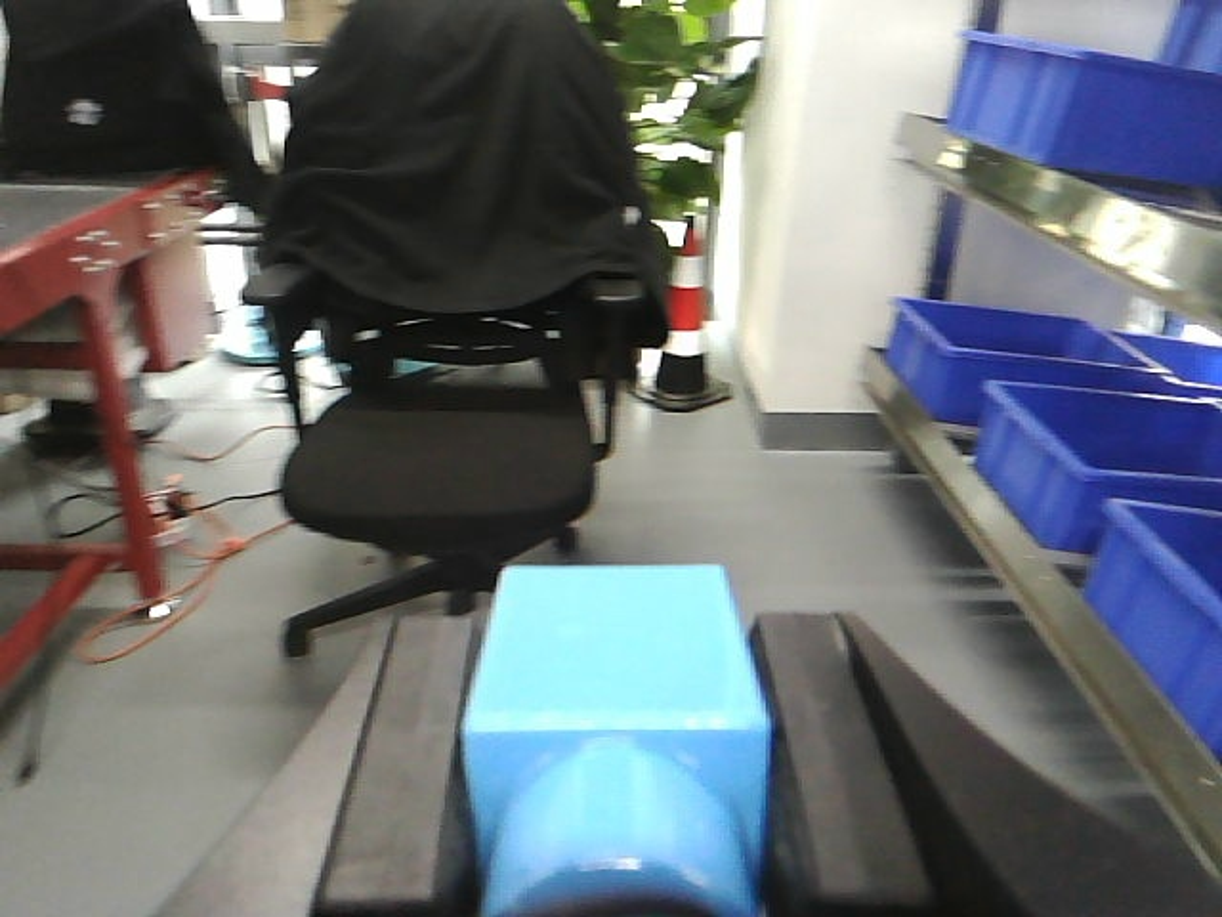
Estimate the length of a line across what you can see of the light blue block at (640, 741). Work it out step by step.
Real span: about 2.9 cm
Edges: (464, 741), (768, 741)
Apparent span = 768 - 464 = 304 px
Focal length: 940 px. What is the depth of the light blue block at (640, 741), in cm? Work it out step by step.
Depth = focal length * real span / apparent span = 940 * 2.9 / 304 = 9.0 cm
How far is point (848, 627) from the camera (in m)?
0.104
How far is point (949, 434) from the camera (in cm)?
175.7
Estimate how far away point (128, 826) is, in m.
1.369
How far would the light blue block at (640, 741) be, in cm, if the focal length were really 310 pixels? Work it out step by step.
Depth = focal length * real span / apparent span = 310 * 2.9 / 304 = 3.0 cm
